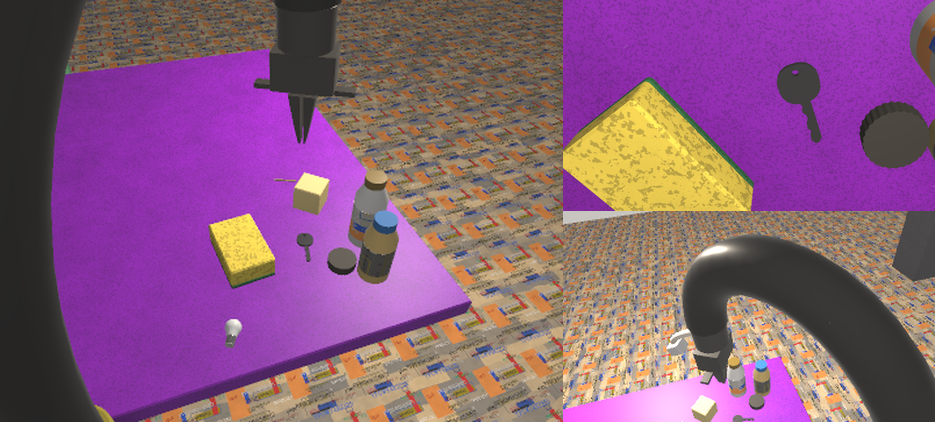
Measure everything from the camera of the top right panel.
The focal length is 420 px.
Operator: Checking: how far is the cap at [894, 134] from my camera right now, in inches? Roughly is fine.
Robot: 10 inches
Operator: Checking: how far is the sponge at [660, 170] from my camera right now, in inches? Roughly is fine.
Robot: 10 inches
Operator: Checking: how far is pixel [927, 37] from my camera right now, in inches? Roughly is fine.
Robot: 8 inches
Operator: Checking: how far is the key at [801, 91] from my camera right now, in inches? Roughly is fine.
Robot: 10 inches
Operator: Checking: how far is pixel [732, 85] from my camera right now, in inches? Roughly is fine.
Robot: 10 inches
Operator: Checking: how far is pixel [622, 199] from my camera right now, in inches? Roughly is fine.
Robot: 10 inches
